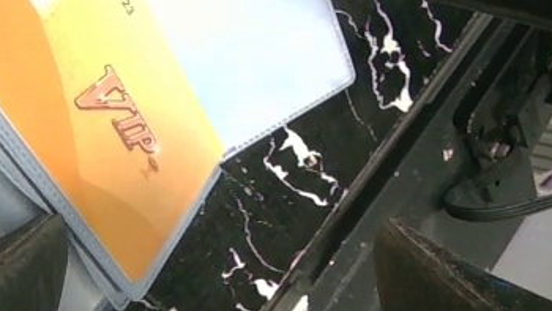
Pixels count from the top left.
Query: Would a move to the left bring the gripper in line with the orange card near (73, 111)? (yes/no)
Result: yes
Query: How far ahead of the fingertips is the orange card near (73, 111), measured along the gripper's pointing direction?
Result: around 2.0 cm
